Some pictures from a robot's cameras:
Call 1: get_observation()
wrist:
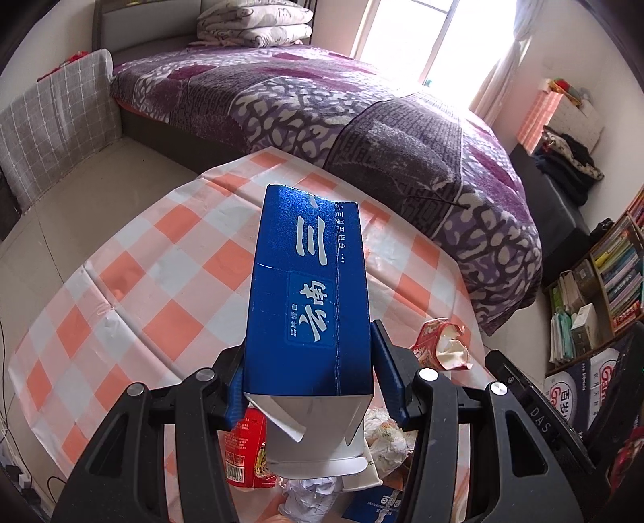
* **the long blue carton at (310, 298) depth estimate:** 11 centimeters
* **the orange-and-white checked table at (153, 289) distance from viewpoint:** 26 centimeters
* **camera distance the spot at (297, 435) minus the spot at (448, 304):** -27 centimeters
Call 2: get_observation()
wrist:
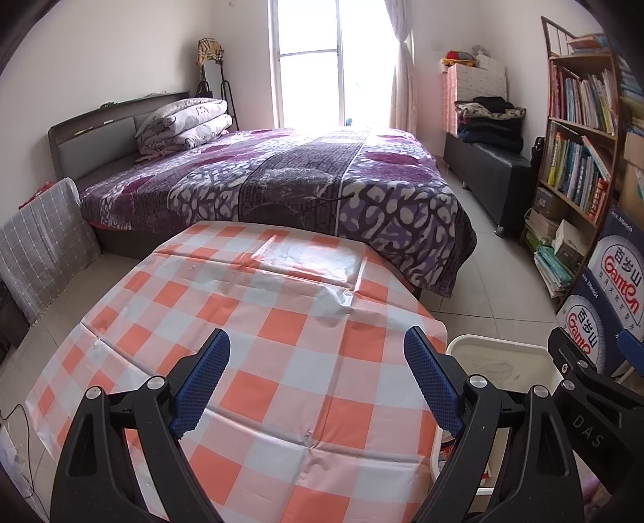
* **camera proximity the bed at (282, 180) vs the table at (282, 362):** the table
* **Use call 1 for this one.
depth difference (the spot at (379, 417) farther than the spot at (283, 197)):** 7 centimeters
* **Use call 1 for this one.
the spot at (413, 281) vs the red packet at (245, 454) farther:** the spot at (413, 281)
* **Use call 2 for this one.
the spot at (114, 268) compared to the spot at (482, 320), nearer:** the spot at (482, 320)
